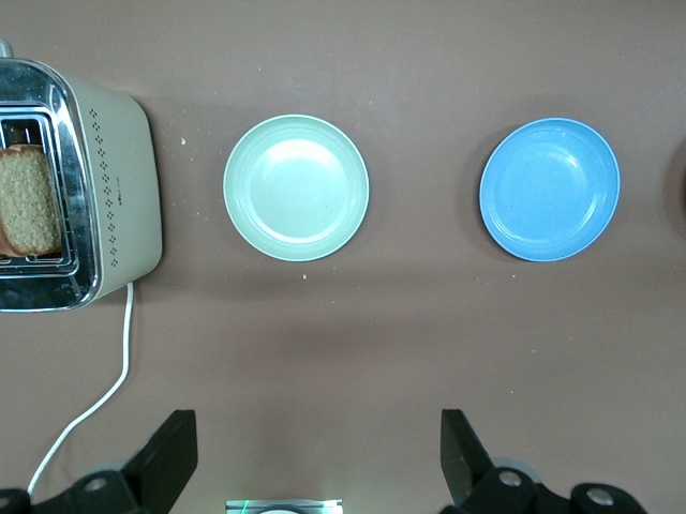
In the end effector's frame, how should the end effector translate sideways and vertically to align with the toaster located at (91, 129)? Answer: Left by 25.0 cm, up by 17.4 cm
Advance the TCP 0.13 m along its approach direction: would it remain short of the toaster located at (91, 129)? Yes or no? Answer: Yes
